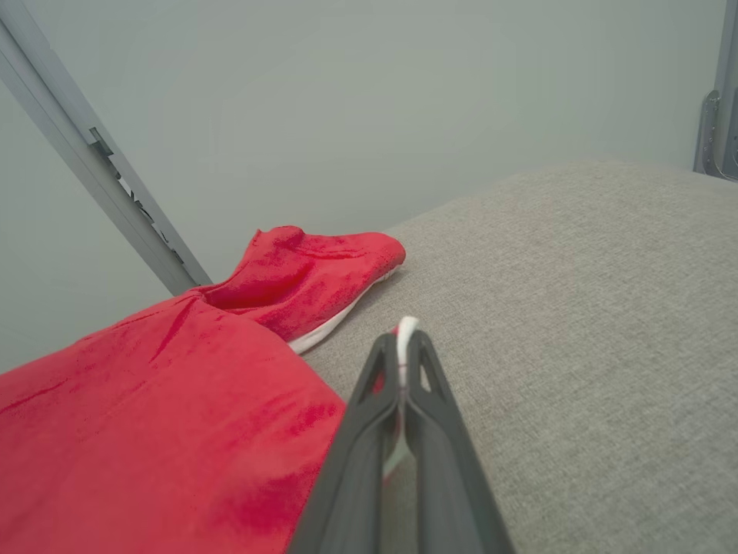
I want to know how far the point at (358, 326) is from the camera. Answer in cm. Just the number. 21
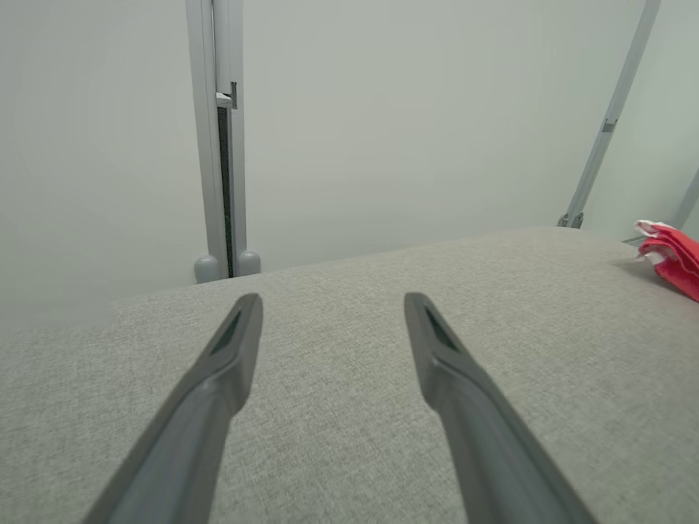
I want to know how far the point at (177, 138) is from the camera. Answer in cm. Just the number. 49
